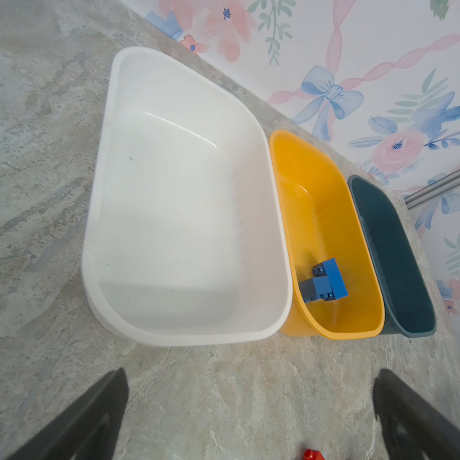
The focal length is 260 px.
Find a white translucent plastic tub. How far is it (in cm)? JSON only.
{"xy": [188, 275], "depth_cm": 24.2}
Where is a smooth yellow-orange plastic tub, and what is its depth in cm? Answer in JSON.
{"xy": [315, 200], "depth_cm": 42.5}
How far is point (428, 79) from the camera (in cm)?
50.4
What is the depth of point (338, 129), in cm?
58.4
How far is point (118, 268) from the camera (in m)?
0.21
